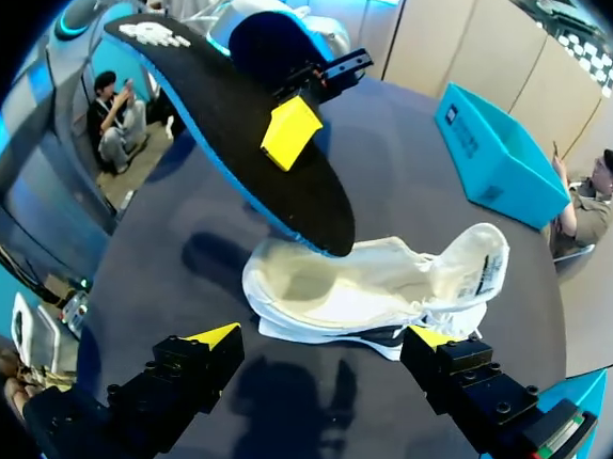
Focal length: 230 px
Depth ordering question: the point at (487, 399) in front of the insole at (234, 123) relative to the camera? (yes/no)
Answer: yes
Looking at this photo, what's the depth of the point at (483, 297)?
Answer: around 10.6 cm
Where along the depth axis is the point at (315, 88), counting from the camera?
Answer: around 14.1 cm
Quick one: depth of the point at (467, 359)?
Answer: around 5.3 cm
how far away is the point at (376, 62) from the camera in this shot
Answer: around 138.3 cm
